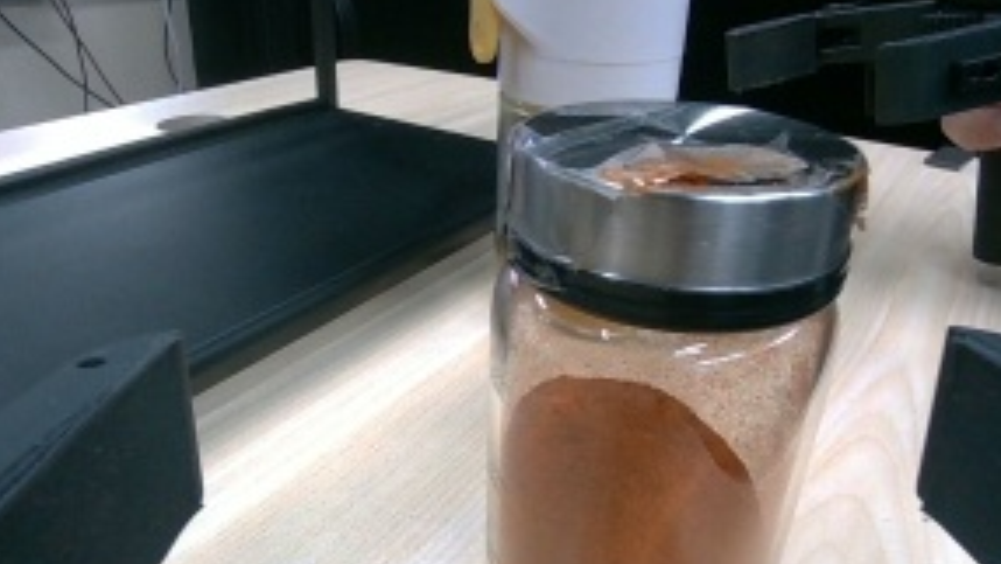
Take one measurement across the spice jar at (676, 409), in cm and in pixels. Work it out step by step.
Real span ≈ 5.1 cm
Endpoints: (494, 386), (809, 427)
Apparent span = sqrt((809 - 494)^2 + (427 - 386)^2) = 318 px
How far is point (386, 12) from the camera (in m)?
1.40
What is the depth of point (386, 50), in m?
1.43
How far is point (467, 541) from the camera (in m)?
0.18
